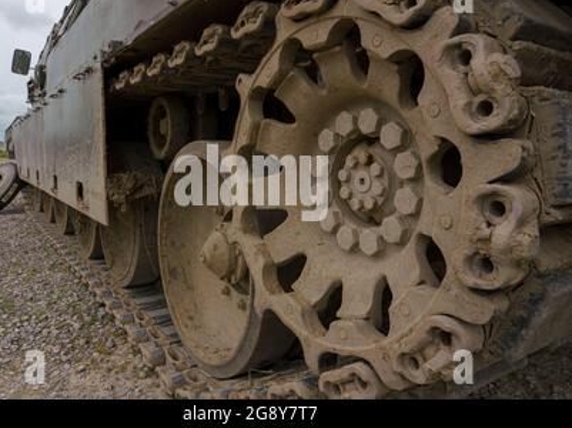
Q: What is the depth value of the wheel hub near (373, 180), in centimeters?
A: 132.0 centimeters
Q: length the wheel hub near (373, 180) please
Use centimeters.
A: 26.0 centimeters
